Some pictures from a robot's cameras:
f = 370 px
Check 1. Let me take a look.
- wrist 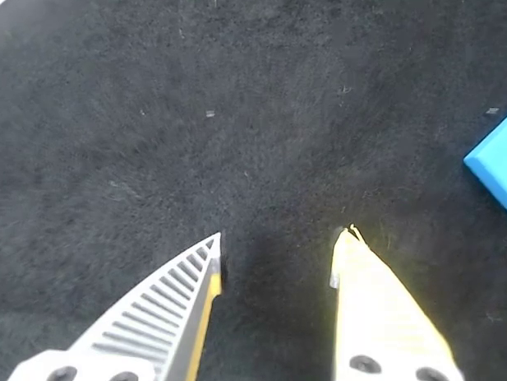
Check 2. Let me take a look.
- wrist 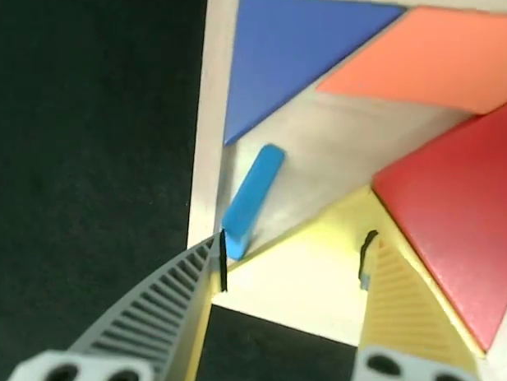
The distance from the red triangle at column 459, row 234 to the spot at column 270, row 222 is 59 mm.
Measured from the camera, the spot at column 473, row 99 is 104 mm away.
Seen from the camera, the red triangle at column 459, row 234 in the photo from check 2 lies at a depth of 113 mm.
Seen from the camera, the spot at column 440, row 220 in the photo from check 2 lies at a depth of 114 mm.
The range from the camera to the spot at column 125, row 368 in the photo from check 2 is 71 mm.
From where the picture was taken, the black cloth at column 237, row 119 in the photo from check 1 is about 151 mm away.
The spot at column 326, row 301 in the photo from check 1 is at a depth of 143 mm.
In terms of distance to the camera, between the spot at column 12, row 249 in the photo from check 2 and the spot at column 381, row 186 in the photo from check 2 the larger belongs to the spot at column 12, row 249 in the photo from check 2.
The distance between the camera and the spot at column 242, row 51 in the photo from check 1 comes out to 155 mm.
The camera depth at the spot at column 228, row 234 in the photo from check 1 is 144 mm.
